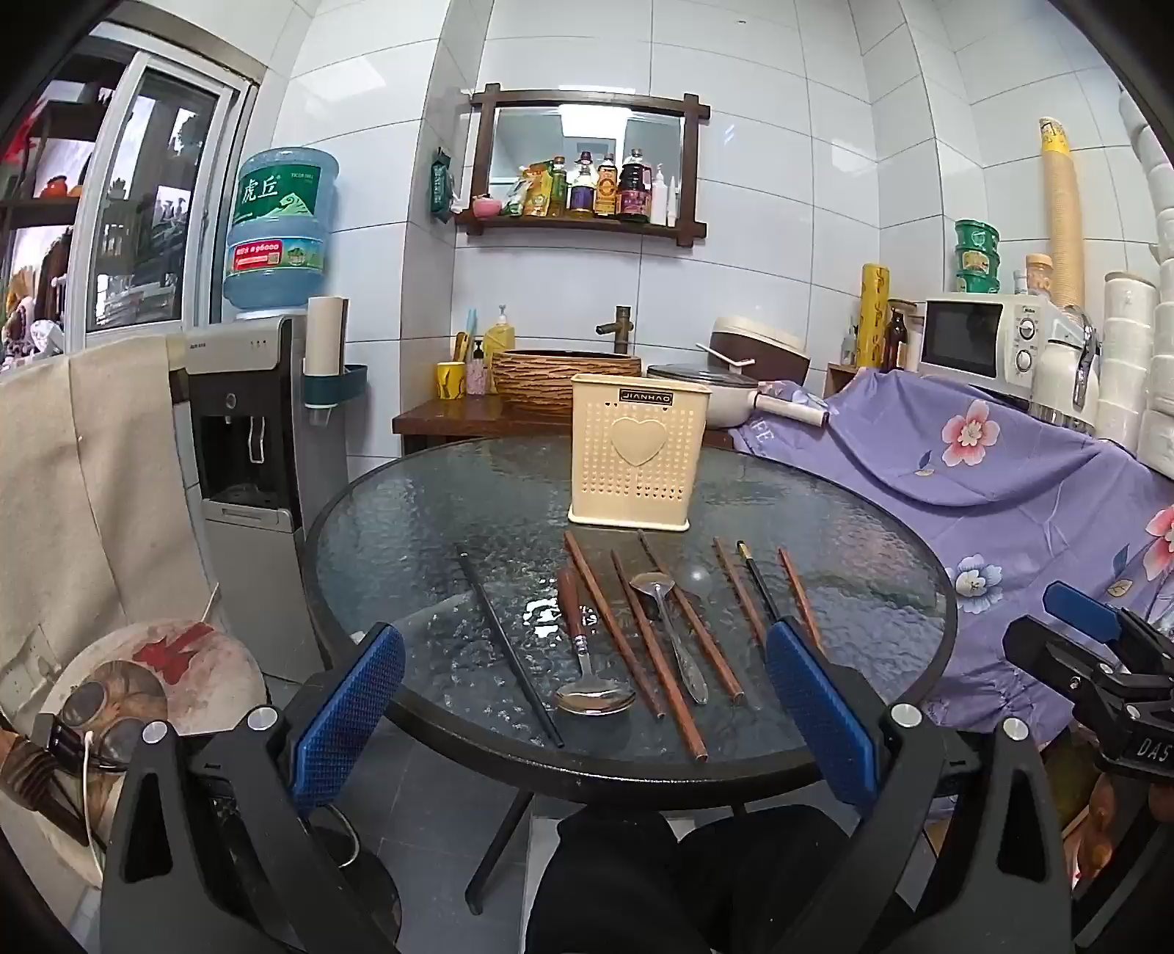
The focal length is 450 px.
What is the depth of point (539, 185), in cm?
112.3
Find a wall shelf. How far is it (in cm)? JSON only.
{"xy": [587, 224], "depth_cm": 118.6}
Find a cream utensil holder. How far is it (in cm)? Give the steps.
Position in the image: (636, 459)
Opposite edges: (631, 527), (641, 377)
Apparent size = √((641 − 631)² + (527 − 377)²) = 150 px
Real size ≈ 16.1 cm
Distance = focal length × real size / apparent size = 450 × 16.1 / 150 = 48.3 cm
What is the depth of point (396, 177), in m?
0.834
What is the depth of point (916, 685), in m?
0.244
